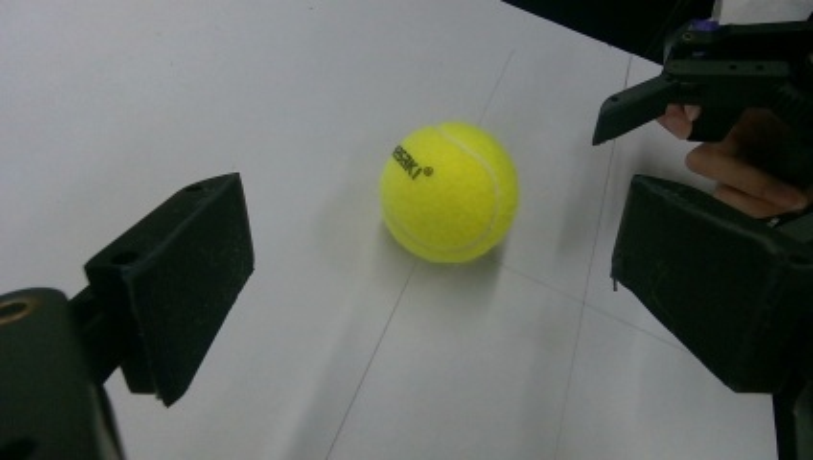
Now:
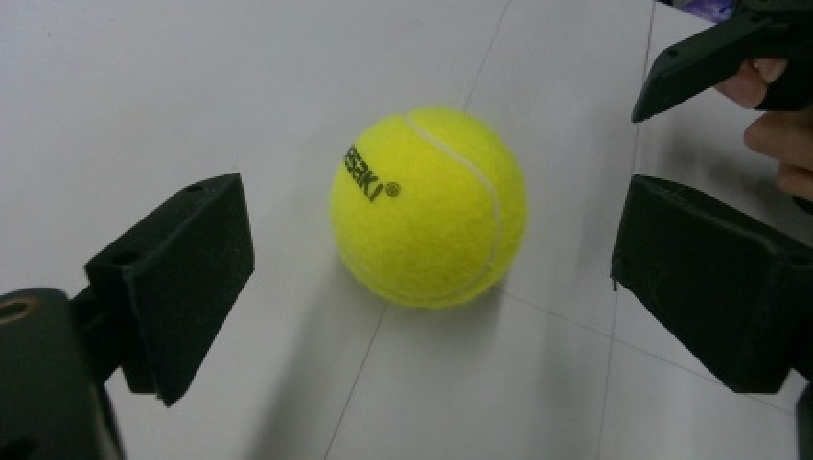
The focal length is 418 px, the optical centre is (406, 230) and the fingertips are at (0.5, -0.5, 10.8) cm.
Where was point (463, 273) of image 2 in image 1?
[472, 229]
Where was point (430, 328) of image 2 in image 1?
[448, 284]
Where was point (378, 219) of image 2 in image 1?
[417, 191]
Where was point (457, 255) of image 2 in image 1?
[469, 217]
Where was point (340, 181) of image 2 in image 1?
[390, 168]
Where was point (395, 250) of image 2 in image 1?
[428, 211]
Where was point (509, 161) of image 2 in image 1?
[506, 160]
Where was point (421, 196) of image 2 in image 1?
[447, 176]
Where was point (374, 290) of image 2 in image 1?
[409, 247]
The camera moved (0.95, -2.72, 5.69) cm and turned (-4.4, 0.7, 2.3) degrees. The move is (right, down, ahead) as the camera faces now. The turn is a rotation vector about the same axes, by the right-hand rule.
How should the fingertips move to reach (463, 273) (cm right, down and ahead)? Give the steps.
Same point in image 1: (472, 229)
Lens distortion: small
With the camera's turn undone = (472, 229) rotated by (4.4, -0.7, -2.3) degrees = (466, 194)
Parallax in y = 194 - 273 = -79 px
Pixels from centre = 194 - 230 = -36 px
Depth = (focal length * move down - pixels from centre * move ahead) / parallax = (418 * (-2.72) - (-36) * 5.69) / (-79) = (-1136.96 - (-204.84)) / (-79) = -932.12 / (-79) = 11.8 cm
Right of the camera = (x - centre x) * depth / focal length = (463 - 406) * 11.8 / 418 = 1.6 cm
Down from the camera = (y - centre y) * depth / focal length = (273 - 230) * 11.8 / 418 = 1.2 cm
From the fingertips = (right, down, depth) - fingertips = (1.6, 1.2, 11.8) - (0.5, -0.5, 10.8) = (1.1, 1.7, 1.0) cm
Would closing now pinch that exact spot? no
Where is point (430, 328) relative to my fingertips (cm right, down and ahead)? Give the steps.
Same point in image 1: (448, 284)
Lens distortion: small
With the camera's turn undone = (448, 284) rotated by (4.4, -0.7, -2.3) degrees = (444, 250)
Parallax in y = 250 - 328 = -78 px
Pixels from centre = 250 - 230 = 20 px
Depth = (focal length * move down - pixels from centre * move ahead) / parallax = (418 * (-2.72) - 20 * 5.69) / (-78) = (-1136.96 - 113.8) / (-78) = -1250.76 / (-78) = 16.0 cm
Right of the camera = (x - centre x) * depth / focal length = (430 - 406) * 16.0 / 418 = 0.9 cm
Down from the camera = (y - centre y) * depth / focal length = (328 - 230) * 16.0 / 418 = 3.8 cm
From the fingertips = (right, down, depth) - fingertips = (0.9, 3.8, 16.0) - (0.5, -0.5, 10.8) = (0.4, 4.3, 5.2) cm
Would closing now pinch that exact spot? no
